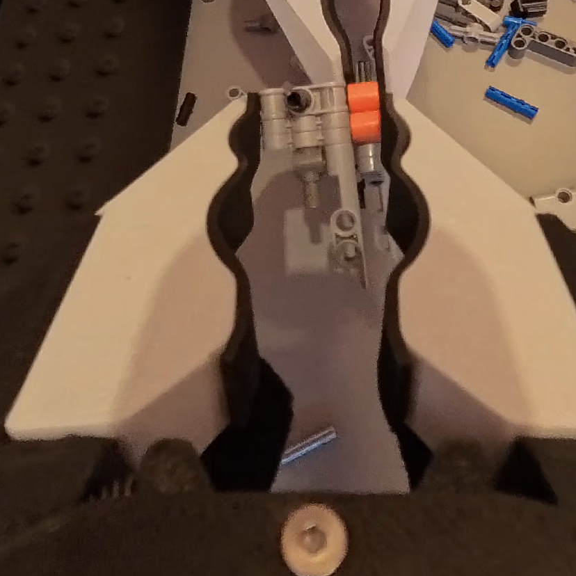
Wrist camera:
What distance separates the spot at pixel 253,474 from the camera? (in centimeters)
22.2cm
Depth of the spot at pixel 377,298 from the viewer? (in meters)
0.229m
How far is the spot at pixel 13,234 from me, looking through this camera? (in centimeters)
23.7cm
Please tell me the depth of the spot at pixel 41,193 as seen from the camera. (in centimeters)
23.8cm
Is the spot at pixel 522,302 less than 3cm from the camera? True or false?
false
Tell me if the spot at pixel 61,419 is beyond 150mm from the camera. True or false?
false
